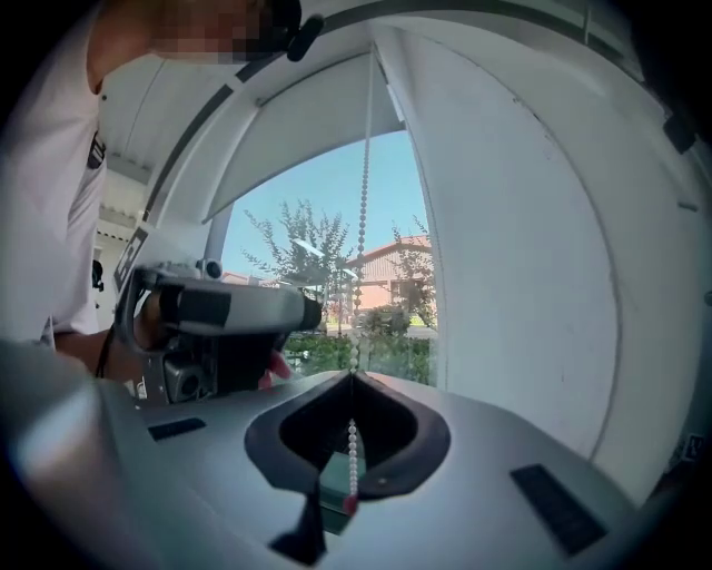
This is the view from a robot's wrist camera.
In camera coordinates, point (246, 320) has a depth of 3.0 in.
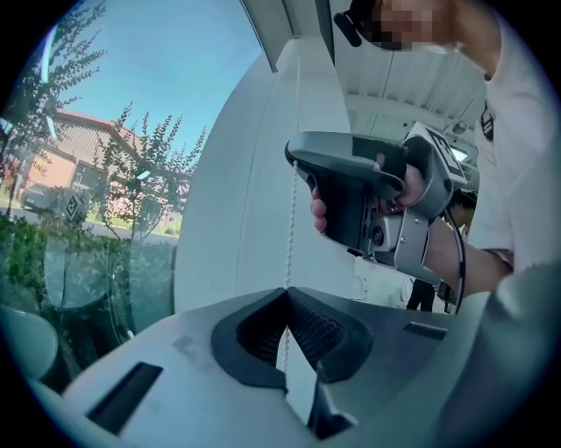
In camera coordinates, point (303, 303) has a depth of 3.1 in.
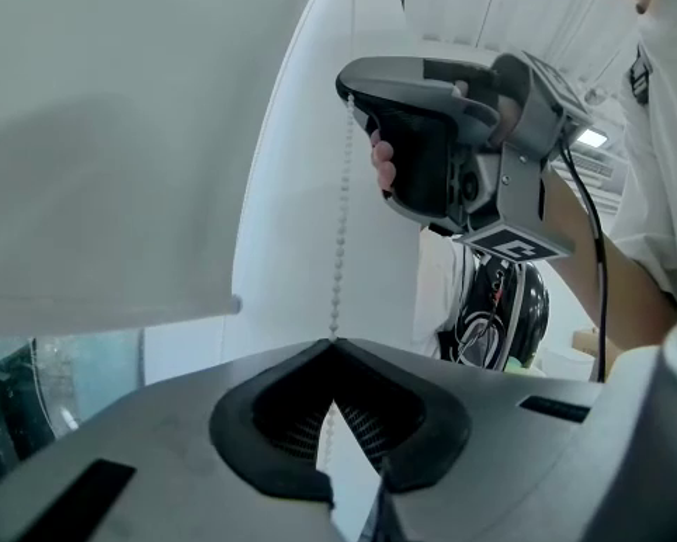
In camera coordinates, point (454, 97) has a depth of 3.6 in.
